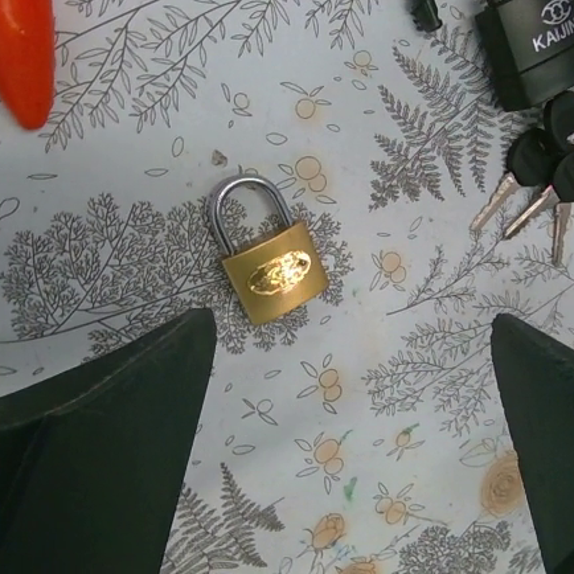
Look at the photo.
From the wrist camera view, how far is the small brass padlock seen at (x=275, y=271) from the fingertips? ~6.5 cm
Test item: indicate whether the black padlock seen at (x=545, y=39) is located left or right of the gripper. right
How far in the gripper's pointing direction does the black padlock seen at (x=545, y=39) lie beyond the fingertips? ~14.2 cm
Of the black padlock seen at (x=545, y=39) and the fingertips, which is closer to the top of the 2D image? the black padlock seen at (x=545, y=39)
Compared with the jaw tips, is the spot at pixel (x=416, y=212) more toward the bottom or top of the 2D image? top
